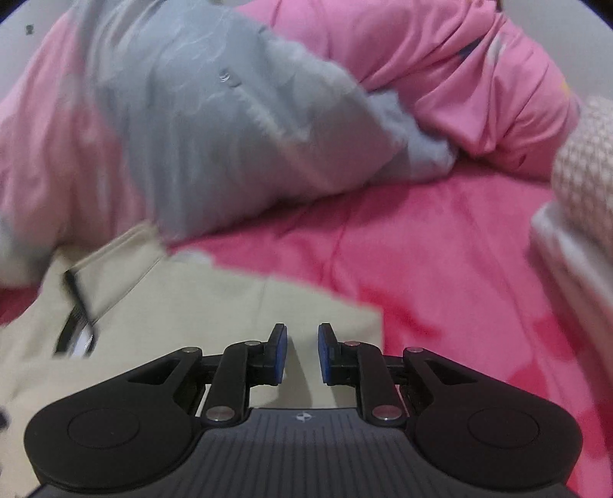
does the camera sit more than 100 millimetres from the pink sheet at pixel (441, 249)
Yes.
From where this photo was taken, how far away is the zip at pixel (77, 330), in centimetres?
21.1 centimetres.
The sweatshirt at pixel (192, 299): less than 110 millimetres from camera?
No.
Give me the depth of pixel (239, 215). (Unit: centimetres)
27.3 centimetres.
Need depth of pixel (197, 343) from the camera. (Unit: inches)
7.1 inches.
